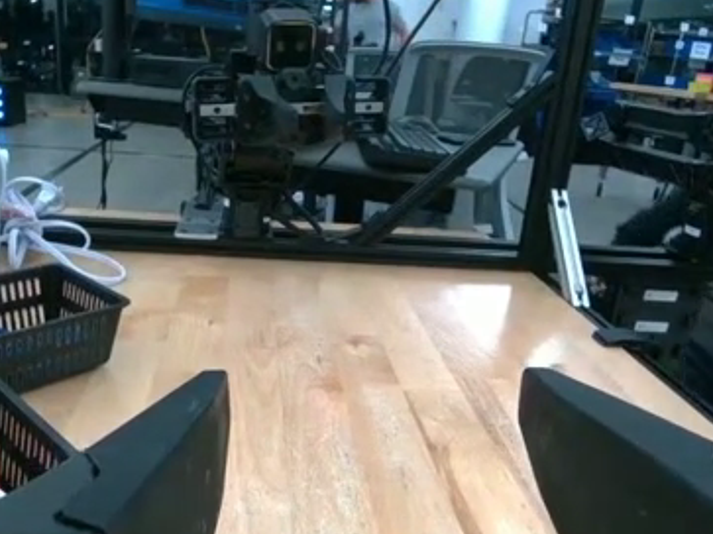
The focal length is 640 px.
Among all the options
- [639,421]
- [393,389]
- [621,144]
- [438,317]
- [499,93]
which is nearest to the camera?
[639,421]

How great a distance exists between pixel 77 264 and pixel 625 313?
680 mm

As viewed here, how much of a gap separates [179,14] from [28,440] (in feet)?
3.491

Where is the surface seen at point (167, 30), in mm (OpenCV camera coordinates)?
(-375, -469, 1243)

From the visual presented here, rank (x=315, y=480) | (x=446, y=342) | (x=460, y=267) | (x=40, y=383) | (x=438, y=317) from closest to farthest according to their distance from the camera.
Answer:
1. (x=315, y=480)
2. (x=40, y=383)
3. (x=446, y=342)
4. (x=438, y=317)
5. (x=460, y=267)

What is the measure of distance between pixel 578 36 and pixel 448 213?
16.63 inches

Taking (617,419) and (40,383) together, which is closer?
(617,419)

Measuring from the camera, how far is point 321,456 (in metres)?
0.399

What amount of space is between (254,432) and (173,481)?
35.4 centimetres

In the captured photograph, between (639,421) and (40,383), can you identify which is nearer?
(639,421)

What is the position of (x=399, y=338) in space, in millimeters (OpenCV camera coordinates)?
(38, 66, 584)

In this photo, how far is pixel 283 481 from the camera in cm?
37.1

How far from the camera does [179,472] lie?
0.077 metres

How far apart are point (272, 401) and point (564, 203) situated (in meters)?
0.484

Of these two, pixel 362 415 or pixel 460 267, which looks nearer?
pixel 362 415

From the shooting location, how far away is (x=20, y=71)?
4290 mm

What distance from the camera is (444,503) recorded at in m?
0.369

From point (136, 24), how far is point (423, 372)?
0.903 m

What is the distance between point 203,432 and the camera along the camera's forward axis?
85 mm

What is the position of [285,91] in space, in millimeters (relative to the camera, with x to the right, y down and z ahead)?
(-64, -156, 566)

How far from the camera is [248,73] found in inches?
23.23

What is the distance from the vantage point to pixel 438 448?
421 millimetres

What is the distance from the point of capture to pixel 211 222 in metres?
0.784
